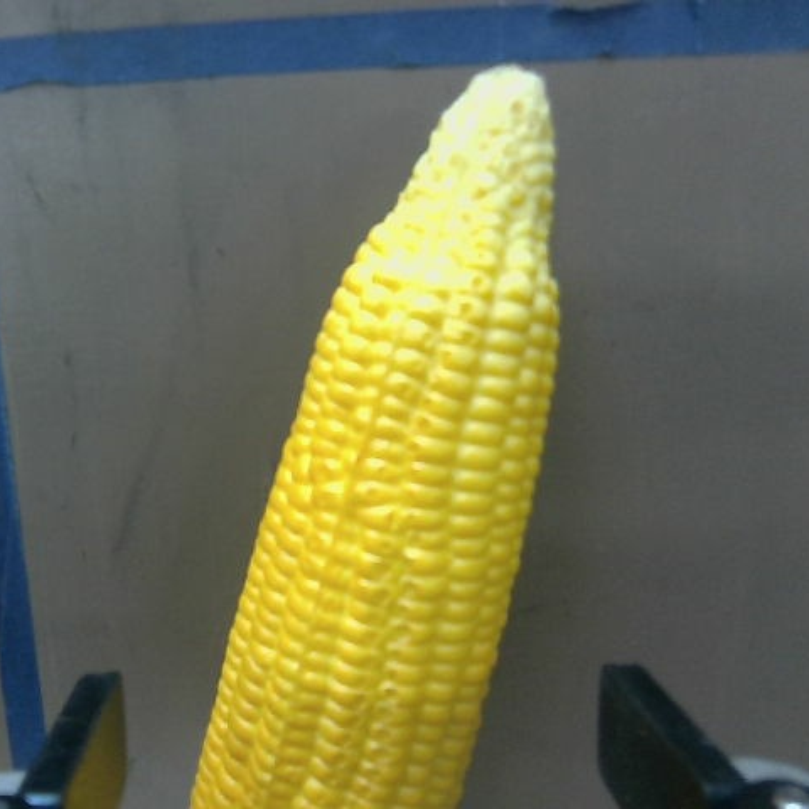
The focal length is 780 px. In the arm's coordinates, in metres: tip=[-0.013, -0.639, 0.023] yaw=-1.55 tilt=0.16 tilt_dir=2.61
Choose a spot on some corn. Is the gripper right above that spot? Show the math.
Corn: at (366, 631)
Going straight down, the gripper lands at: (354, 687)
Error right in the picture ≈ 0.003 m
Error up in the picture ≈ 0.028 m
Picture right, in the arm's axes = (cos(yaw), sin(yaw)) = (cos(-1.55), sin(-1.55)) = (0.021, -1.000)
Picture up, in the arm's axes = (-sin(yaw), cos(yaw)) = (1.000, 0.021)
Move = error right · picture right + error up · picture up = 0.003 · (0.021, -1.000) + 0.028 · (1.000, 0.021) = (0.028, -0.002) m
New position = tip + move = (-0.013, -0.639) + (0.028, -0.002) = (0.015, -0.641) m
Length of the move = √(0.028² + (-0.002)²) = 0.028 m
Lined up (within 0.02 m)? 0.028 ≥ 0.02, so no
